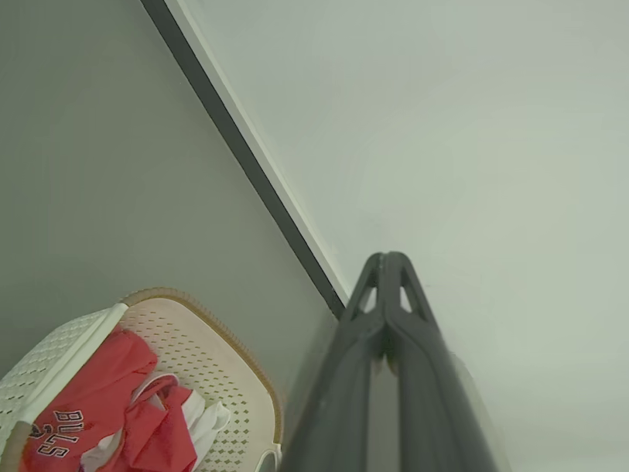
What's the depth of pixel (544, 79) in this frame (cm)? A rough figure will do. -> 53 cm
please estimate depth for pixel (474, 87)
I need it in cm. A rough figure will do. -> 56 cm
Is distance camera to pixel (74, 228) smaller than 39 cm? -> No
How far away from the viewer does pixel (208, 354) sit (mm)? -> 494 mm
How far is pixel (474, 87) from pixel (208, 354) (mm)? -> 543 mm
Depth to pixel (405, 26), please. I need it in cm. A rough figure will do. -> 55 cm
